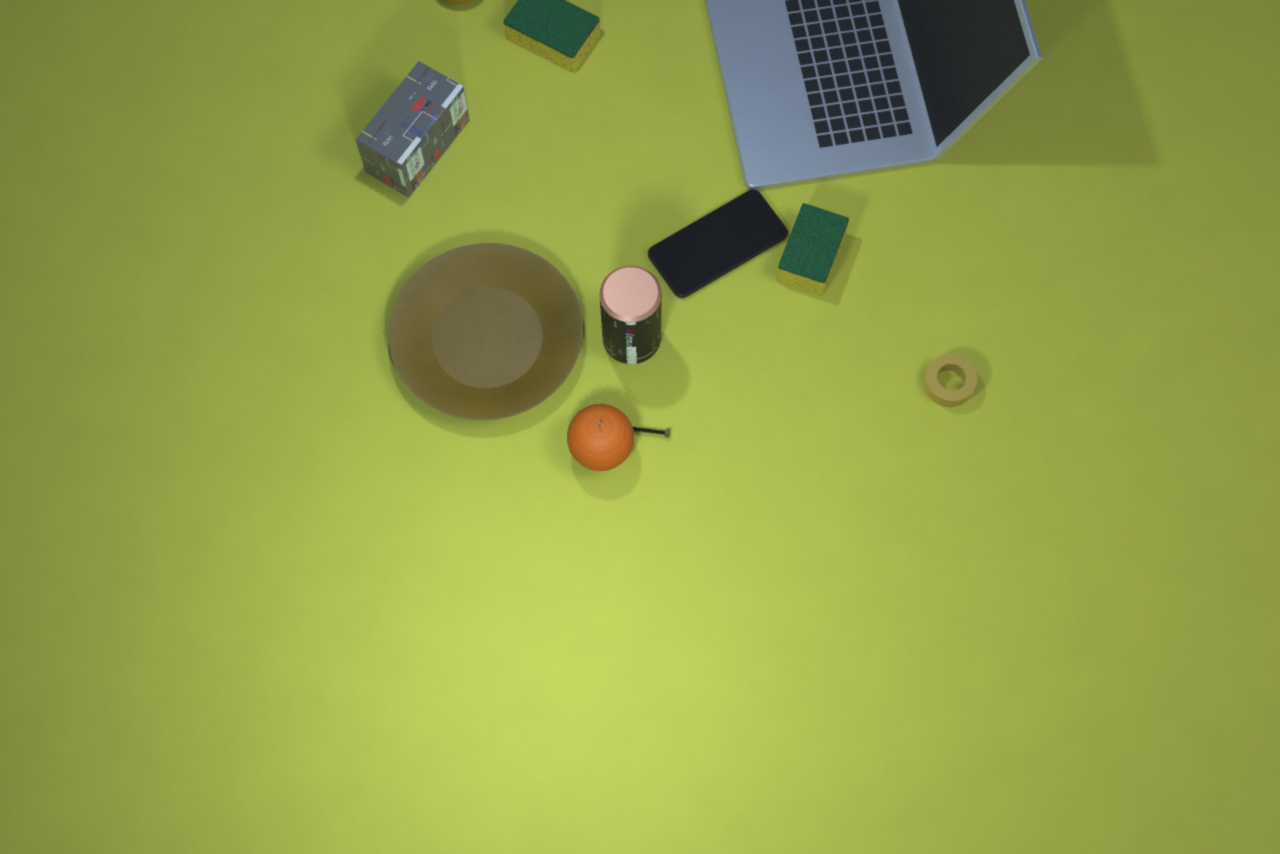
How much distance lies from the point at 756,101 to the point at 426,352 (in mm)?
494

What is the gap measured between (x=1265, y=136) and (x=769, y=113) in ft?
1.916

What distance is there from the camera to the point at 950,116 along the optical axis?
1.969 meters

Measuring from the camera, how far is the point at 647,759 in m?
1.761

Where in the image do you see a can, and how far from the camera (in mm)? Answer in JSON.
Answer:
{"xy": [631, 314], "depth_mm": 1808}

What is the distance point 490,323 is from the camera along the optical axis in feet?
6.347

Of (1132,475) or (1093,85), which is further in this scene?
(1093,85)

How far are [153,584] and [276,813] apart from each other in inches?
11.16

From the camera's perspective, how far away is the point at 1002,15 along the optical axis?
188.1cm

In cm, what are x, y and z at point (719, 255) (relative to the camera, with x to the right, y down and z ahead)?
(9.1, -19.6, 195.9)

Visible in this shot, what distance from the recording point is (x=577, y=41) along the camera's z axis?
2030 millimetres

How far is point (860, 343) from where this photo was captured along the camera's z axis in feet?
6.325

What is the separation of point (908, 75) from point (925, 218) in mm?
185

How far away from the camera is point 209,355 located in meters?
1.927

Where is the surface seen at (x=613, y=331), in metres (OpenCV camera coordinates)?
(-0.028, -0.103, 1.846)

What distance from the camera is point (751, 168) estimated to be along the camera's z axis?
1995mm
